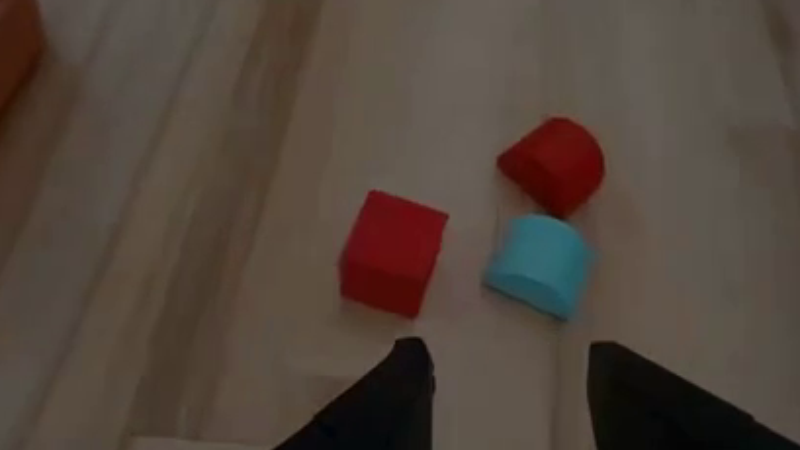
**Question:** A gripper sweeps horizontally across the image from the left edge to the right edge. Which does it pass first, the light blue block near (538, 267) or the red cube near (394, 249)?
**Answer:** the red cube

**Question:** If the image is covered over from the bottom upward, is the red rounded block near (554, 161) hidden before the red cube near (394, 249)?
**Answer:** no

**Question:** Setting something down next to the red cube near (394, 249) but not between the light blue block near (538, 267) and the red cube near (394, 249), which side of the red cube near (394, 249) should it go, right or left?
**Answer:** left

